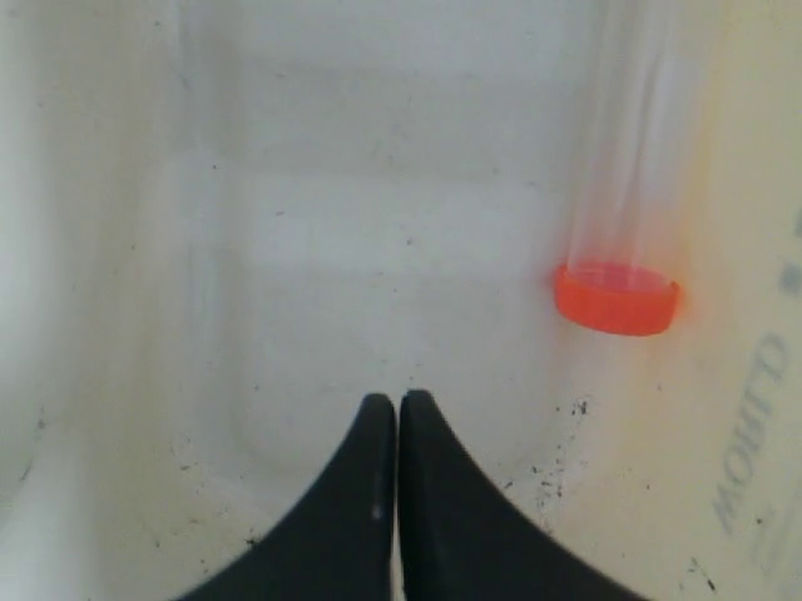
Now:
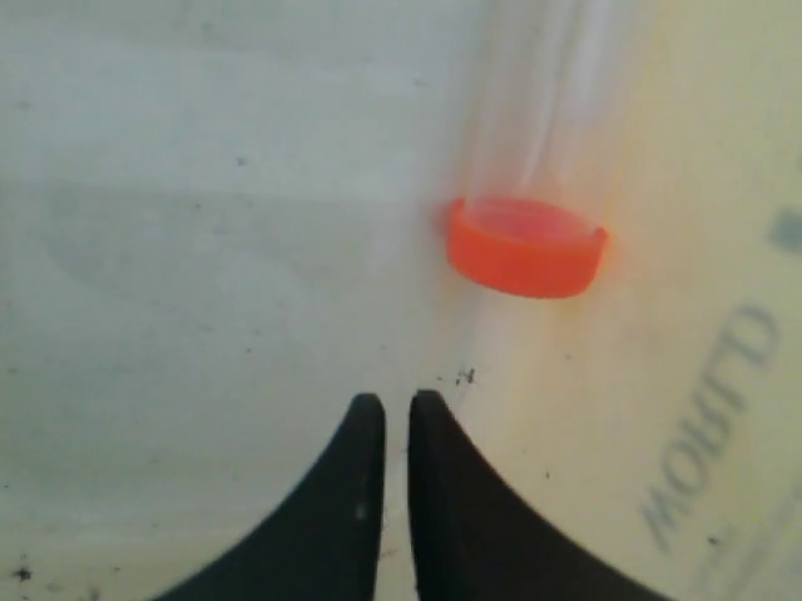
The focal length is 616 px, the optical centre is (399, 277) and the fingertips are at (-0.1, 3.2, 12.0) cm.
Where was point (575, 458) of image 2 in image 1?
[666, 470]
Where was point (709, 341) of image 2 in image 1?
[748, 365]
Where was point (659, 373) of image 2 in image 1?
[717, 394]
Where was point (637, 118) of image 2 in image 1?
[695, 200]
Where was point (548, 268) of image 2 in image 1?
[633, 311]
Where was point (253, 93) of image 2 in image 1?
[420, 198]
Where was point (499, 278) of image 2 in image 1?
[595, 320]
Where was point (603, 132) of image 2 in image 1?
[670, 211]
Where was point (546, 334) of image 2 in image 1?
[639, 370]
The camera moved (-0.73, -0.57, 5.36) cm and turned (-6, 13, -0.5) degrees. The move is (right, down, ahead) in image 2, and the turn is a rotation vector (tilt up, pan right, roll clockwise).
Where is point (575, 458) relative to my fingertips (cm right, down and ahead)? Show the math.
Match in image 1: (666, 470)
Lens distortion: small
Without the rotation = (666, 470) rotated by (6, -13, 0.5) degrees = (507, 392)
Disparity in x = 507 − 575 = -68 px
Pixels from centre = 507 − 399 = 108 px
Depth = (focal length × move right − pixels from centre × move ahead) ÷ disparity = (616 × (-0.73) − 108 × 5.36) ÷ (-68) = (-449.68 − 578.88) ÷ (-68) = -1028.56 ÷ (-68) = 15.1 cm
Right of the camera = (x − centre x) × depth ÷ focal length = (575 − 399) × 15.1 ÷ 616 = 4.3 cm
Down from the camera = (y − centre y) × depth ÷ focal length = (458 − 277) × 15.1 ÷ 616 = 4.4 cm
From the fingertips = (right, down, depth) − fingertips = (4.3, 4.4, 15.1) − (-0.1, 3.2, 12.0) = (4.4, 1.2, 3.1) cm
Is that point where the fingertips would close? no
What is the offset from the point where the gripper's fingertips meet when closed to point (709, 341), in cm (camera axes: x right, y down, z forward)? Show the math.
Match in image 1: (748, 365)
Lens distortion: small
Without the rotation = (748, 365) rotated by (6, -13, 0.5) degrees = (579, 297)
Disparity in x = 579 − 709 = -130 px
Pixels from centre = 579 − 399 = 180 px
Depth = (focal length × move right − pixels from centre × move ahead) ÷ disparity = (616 × (-0.73) − 180 × 5.36) ÷ (-130) = (-449.68 − 964.8) ÷ (-130) = -1414.48 ÷ (-130) = 10.9 cm
Right of the camera = (x − centre x) × depth ÷ focal length = (709 − 399) × 10.9 ÷ 616 = 5.5 cm
Down from the camera = (y − centre y) × depth ÷ focal length = (341 − 277) × 10.9 ÷ 616 = 1.1 cm
From the fingertips = (right, down, depth) − fingertips = (5.5, 1.1, 10.9) − (-0.1, 3.2, 12.0) = (5.6, -2.1, -1.1) cm
Is that point where the fingertips would close? no
